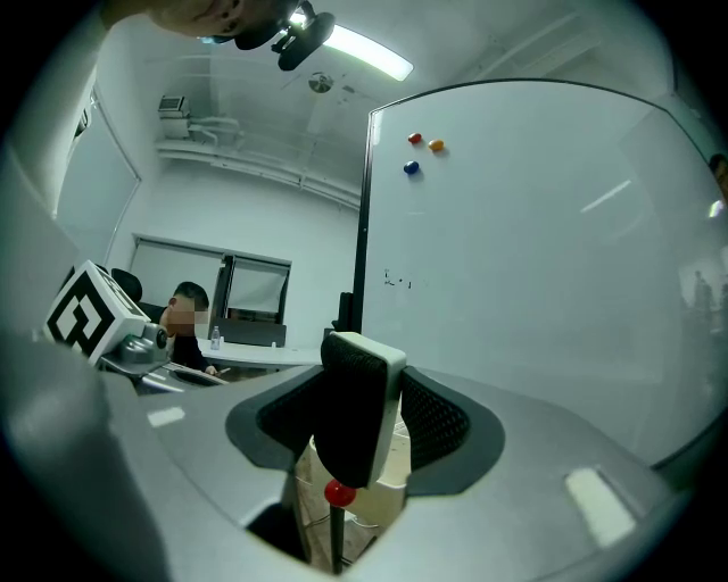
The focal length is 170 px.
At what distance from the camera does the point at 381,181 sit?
31.3cm

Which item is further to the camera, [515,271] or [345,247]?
[345,247]

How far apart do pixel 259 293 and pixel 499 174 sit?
2.404 meters

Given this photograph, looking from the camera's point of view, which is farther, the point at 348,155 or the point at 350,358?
the point at 348,155

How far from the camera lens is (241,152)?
1529mm

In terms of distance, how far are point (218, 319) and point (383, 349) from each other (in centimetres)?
209.5

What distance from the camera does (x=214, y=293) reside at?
1.673 metres

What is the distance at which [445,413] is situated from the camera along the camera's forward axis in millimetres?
53

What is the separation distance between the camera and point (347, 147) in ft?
6.884

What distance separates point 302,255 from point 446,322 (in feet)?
7.055

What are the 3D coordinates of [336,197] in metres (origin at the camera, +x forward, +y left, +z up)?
(2.188, 0.389, 1.197)

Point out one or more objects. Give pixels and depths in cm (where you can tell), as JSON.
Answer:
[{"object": "eraser", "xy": [354, 398], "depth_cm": 8.6}, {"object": "box", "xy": [395, 468]}]

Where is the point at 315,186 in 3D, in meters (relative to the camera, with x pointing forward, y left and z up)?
(2.013, 0.635, 1.269)

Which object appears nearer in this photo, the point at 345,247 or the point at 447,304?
the point at 447,304

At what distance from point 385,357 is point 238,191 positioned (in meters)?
2.633

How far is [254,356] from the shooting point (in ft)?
4.077

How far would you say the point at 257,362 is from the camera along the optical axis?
114.9 cm

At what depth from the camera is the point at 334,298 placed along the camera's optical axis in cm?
224.1
